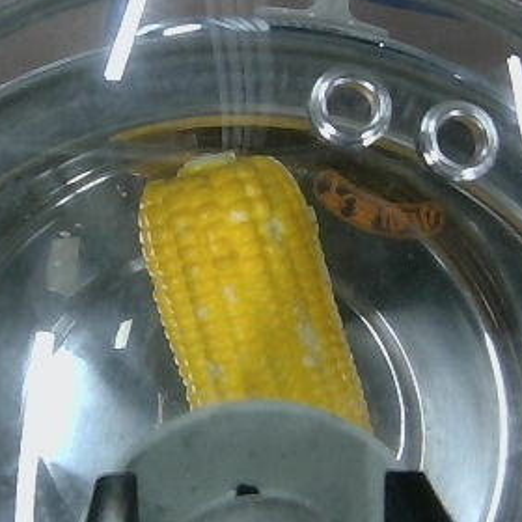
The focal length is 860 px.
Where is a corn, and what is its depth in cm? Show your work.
Pixel: (232, 245)
Edge pixels: (165, 326), (329, 281)
Size in pixels = sqrt((329 - 165)^2 + (326 - 281)^2) = 170 px
Real size: about 4.8 cm
Distance from the camera = focal length * real size / size in pixels = 860 * 4.8 / 170 = 24.3 cm
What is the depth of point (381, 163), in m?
0.225
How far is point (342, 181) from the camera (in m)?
0.246
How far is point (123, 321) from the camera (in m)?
0.286
